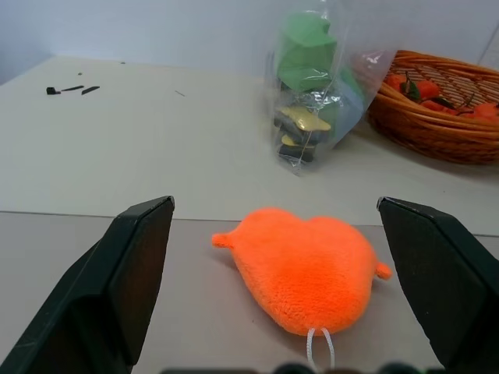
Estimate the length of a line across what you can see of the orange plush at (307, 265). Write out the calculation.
Physical size ≈ 8.9 cm
Opposite edges: (260, 209), (354, 321)
Apparent size = √((354 − 260)² + (321 − 209)²) = 146 px
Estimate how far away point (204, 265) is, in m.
0.191
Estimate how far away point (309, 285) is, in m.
0.161
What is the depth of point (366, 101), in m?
0.321
